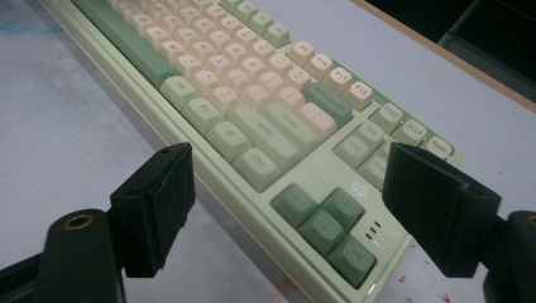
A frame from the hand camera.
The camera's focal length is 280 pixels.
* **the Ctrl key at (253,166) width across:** 2.2 centimetres
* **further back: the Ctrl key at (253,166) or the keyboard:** the keyboard
